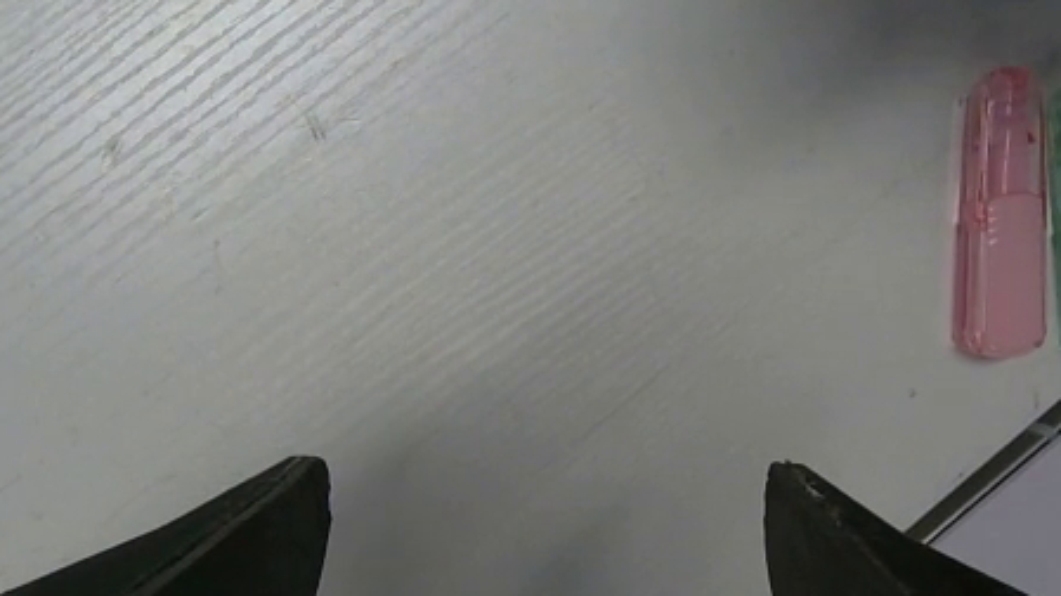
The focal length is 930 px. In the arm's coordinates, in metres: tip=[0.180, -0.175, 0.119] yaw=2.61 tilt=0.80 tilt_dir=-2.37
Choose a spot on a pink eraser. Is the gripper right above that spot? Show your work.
Pink eraser: pixel (996, 216)
Where the gripper would land: (453, 390)
Error right in the image ~ 0.159 m
Error up in the image ~ 0.049 m
Image right, in the arm's axes = (cos(yaw), sin(yaw)) = (cos(2.61), sin(2.61)) = (-0.862, 0.507)
Image up, in the arm's axes = (-sin(yaw), cos(yaw)) = (-0.507, -0.862)
Move = error right * image right + error up * image up = 0.159 * (-0.862, 0.507) + 0.049 * (-0.507, -0.862) = (-0.162, 0.038) m
Target = tip + move = (0.180, -0.175) + (-0.162, 0.038) = (0.018, -0.137) m
Distance to move = sqrt((-0.162)**2 + 0.038**2) = 0.166 m
Lined up (within 0.02 m)? 0.166 >= 0.02, so no
